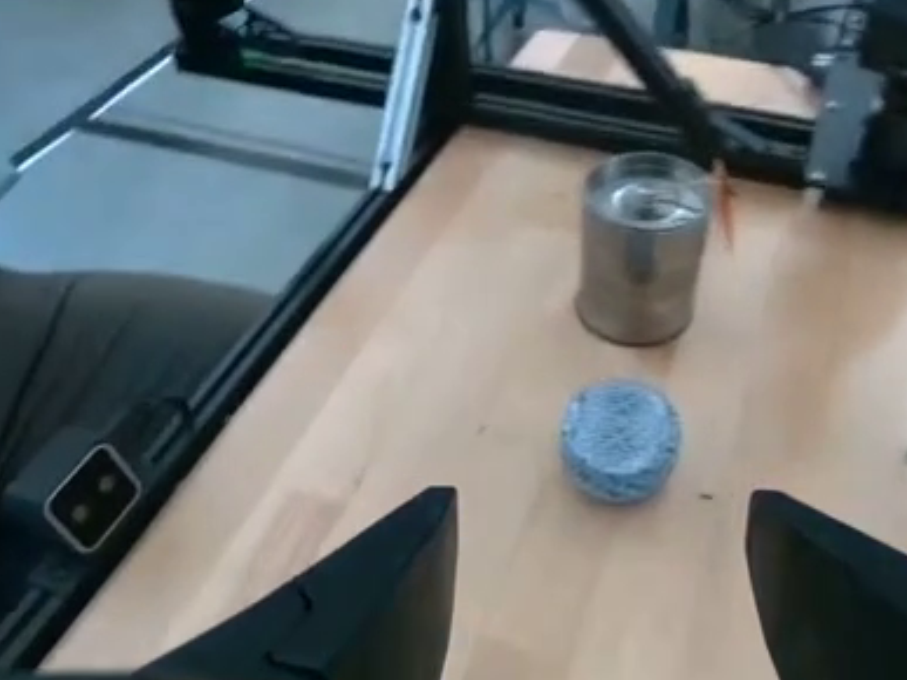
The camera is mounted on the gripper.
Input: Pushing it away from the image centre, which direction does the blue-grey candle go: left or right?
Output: right
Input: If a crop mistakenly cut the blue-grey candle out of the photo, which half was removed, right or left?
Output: right
